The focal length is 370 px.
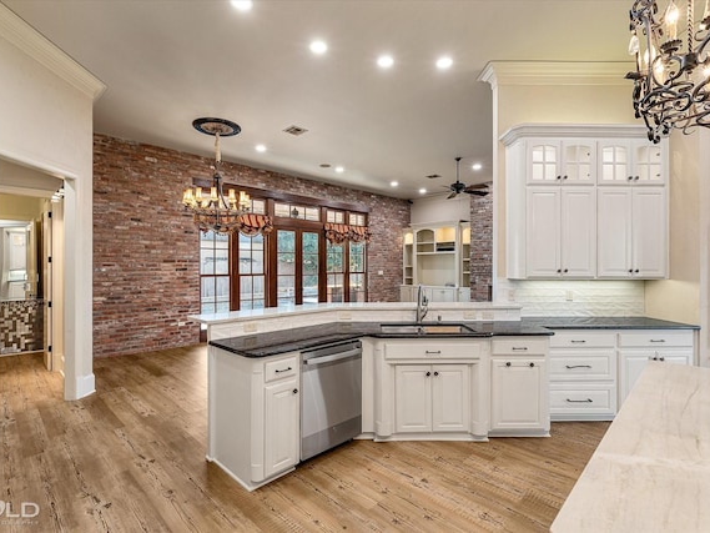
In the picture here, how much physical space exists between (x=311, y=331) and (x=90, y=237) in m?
2.79

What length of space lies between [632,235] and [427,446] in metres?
2.72

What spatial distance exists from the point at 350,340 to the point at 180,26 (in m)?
2.87

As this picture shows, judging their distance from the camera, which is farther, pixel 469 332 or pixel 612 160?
pixel 612 160

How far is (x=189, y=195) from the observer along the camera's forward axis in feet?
15.7

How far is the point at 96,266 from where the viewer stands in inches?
206

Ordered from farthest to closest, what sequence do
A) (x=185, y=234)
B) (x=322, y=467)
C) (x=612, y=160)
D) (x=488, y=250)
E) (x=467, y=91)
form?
(x=488, y=250), (x=185, y=234), (x=467, y=91), (x=612, y=160), (x=322, y=467)

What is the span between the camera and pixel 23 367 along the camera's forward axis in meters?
5.00

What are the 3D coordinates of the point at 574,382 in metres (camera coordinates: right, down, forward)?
(1.94, 1.03, 3.25)

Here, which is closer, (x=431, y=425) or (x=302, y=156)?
(x=431, y=425)

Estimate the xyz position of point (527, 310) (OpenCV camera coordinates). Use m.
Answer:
(1.78, 0.45, 3.80)

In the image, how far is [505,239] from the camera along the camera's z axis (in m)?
3.73

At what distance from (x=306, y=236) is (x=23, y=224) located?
489 cm

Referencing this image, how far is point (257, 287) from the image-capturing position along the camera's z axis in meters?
7.10

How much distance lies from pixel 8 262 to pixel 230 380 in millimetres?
6148

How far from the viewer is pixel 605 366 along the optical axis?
324cm

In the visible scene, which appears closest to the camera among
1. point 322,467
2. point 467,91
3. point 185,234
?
point 322,467

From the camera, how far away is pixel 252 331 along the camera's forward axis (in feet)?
9.33

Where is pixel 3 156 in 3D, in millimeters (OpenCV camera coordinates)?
(-2872, -897, 2981)

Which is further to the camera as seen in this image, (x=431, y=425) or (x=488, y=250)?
(x=488, y=250)

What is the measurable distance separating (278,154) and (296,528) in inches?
218

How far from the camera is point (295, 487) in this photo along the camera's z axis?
7.70 feet

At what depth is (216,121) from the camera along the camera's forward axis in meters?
4.78
